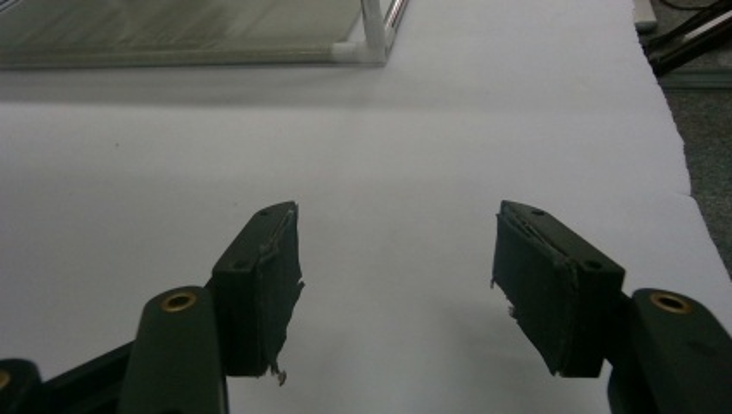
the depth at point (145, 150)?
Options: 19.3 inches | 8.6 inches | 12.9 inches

8.6 inches

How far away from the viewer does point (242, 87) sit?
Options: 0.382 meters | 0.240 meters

0.240 meters

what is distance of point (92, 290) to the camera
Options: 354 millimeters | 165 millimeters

165 millimeters

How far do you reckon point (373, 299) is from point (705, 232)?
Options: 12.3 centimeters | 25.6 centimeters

12.3 centimeters

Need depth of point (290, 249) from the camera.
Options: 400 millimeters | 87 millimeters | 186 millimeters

87 millimeters

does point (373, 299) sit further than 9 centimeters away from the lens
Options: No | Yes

Yes

